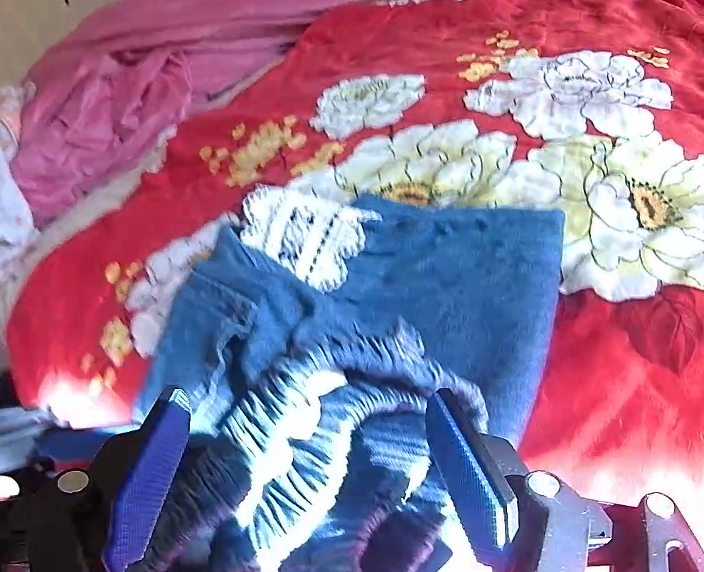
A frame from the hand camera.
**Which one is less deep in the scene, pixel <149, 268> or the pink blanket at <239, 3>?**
pixel <149, 268>

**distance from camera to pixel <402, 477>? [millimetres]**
approx. 121 mm

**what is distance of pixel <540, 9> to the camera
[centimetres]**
approx. 43.4 cm

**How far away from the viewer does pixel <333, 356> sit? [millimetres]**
approx. 127 mm

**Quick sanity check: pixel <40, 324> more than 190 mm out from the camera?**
yep

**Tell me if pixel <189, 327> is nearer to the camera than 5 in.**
nope

